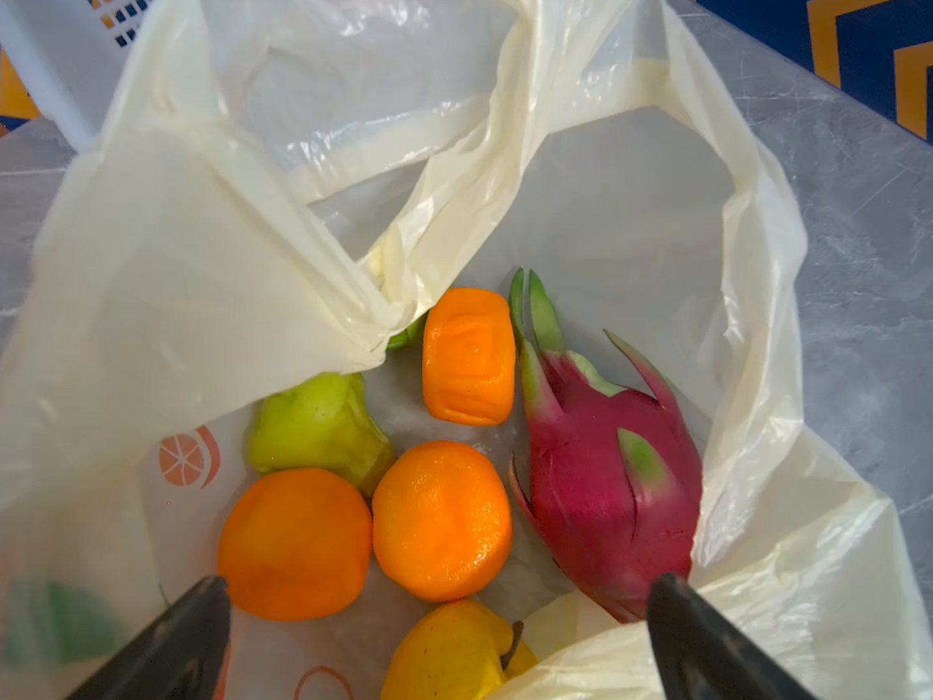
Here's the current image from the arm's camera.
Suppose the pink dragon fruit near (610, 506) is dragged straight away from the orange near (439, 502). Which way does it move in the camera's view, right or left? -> right
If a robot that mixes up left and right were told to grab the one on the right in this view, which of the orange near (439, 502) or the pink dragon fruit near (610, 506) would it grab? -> the orange
